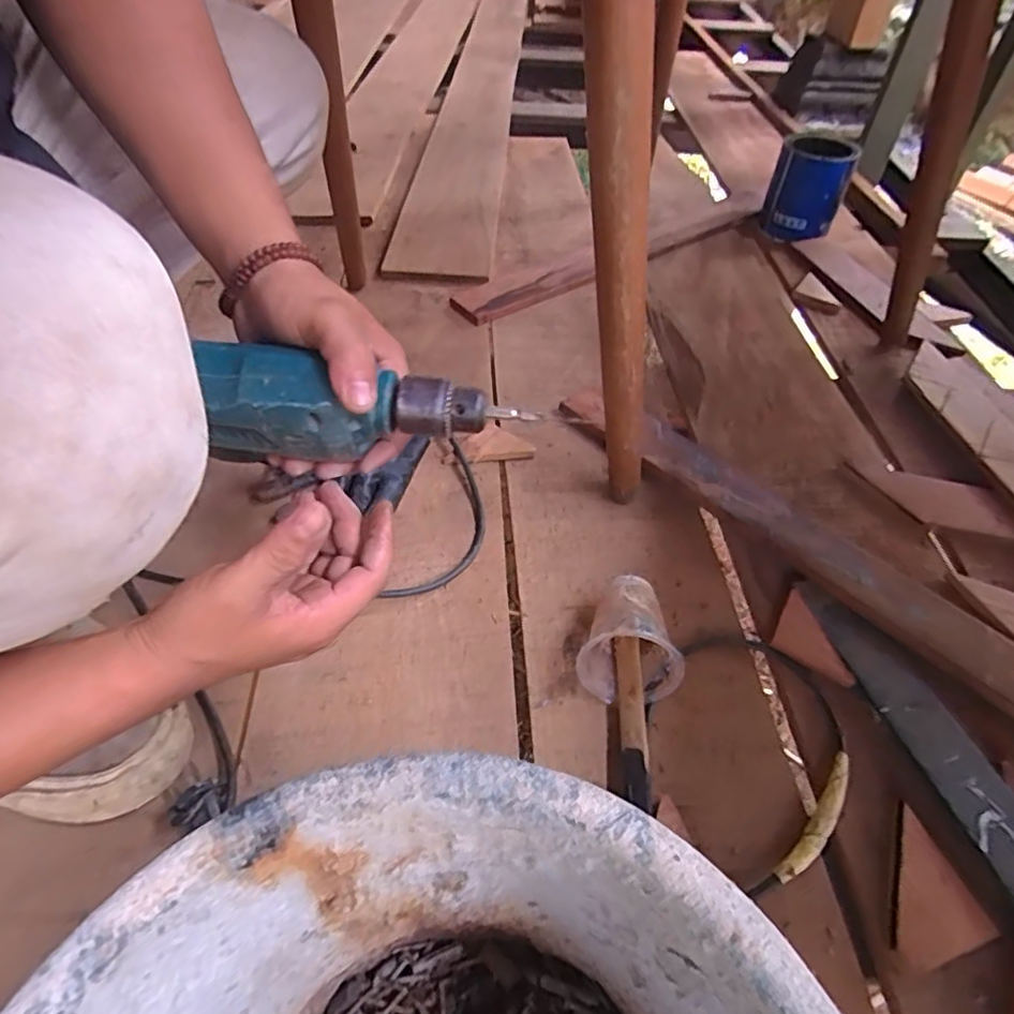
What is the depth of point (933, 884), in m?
0.371
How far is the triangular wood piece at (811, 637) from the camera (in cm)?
47.7
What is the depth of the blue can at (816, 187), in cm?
91.5
